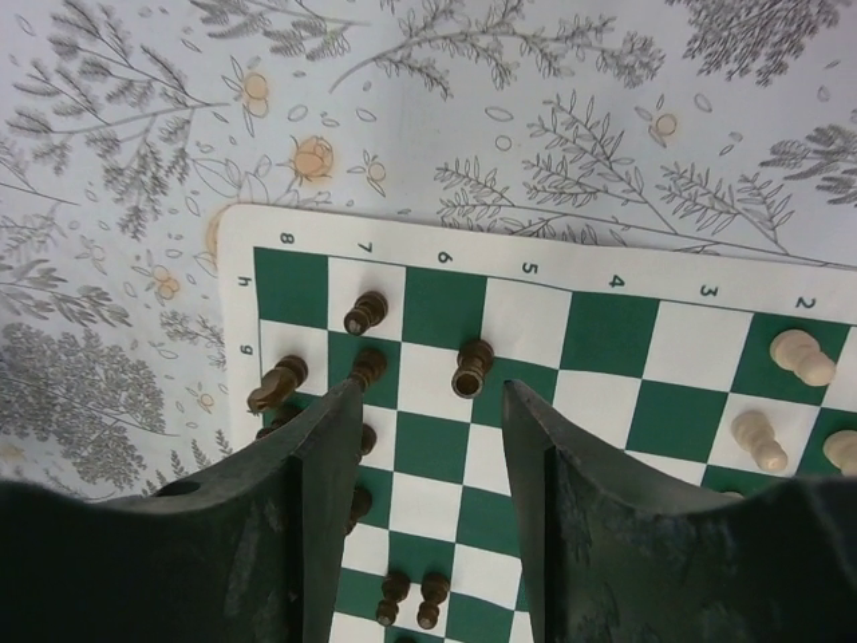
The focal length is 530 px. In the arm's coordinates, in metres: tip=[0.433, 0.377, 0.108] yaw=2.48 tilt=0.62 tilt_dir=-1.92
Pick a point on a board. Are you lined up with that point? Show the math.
Board: at (644, 342)
Spot straight below the gripper: (475, 311)
Offset right in the image ~ 0.074 m
Offset up in the image ~ -0.011 m
Image right, in the arm's axes = (cos(yaw), sin(yaw)) = (cos(2.48), sin(2.48)) = (-0.789, 0.614)
Image up, in the arm's axes = (-sin(yaw), cos(yaw)) = (-0.614, -0.789)
Move = offset right * image right + offset up * image up = 0.074 * (-0.789, 0.614) + (-0.011) * (-0.614, -0.789) = (-0.052, 0.054) m
New position = tip + move = (0.433, 0.377) + (-0.052, 0.054) = (0.381, 0.431) m
Length of the move = sqrt((-0.052)**2 + 0.054**2) = 0.075 m
Lined up (within 0.02 m)? 0.075 >= 0.02, so no
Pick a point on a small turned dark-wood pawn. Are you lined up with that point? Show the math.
Small turned dark-wood pawn: at (397, 583)
Spot straight below the gripper: (475, 311)
Offset right in the image ~ -0.044 m
Offset up in the image ~ -0.161 m
Image right, in the arm's axes = (cos(yaw), sin(yaw)) = (cos(2.48), sin(2.48)) = (-0.789, 0.614)
Image up, in the arm's axes = (-sin(yaw), cos(yaw)) = (-0.614, -0.789)
Move = offset right * image right + offset up * image up = -0.044 * (-0.789, 0.614) + (-0.161) * (-0.614, -0.789) = (0.134, 0.100) m
New position = tip + move = (0.433, 0.377) + (0.134, 0.100) = (0.567, 0.477) m
Length of the move = sqrt(0.134**2 + 0.100**2) = 0.167 m
Lined up (within 0.02 m)? 0.167 >= 0.02, so no
